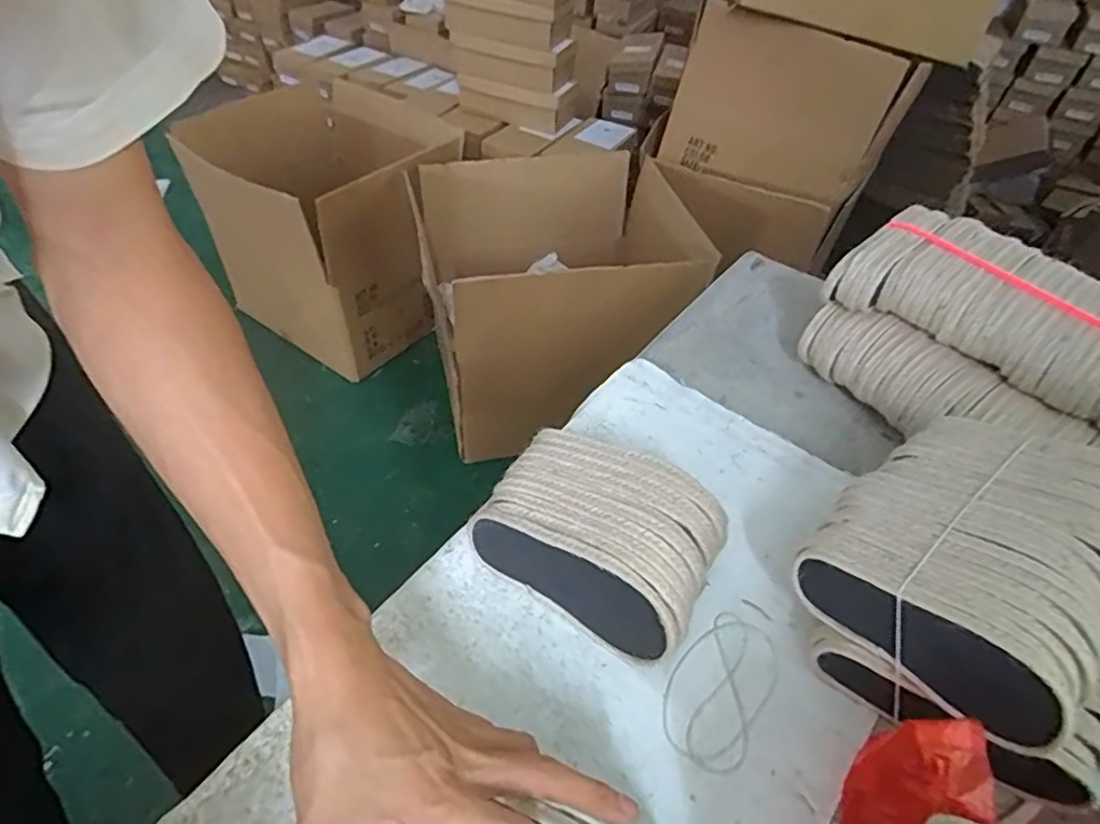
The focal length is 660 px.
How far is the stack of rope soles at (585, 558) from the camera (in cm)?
50.0
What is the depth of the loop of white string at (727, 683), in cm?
45.8
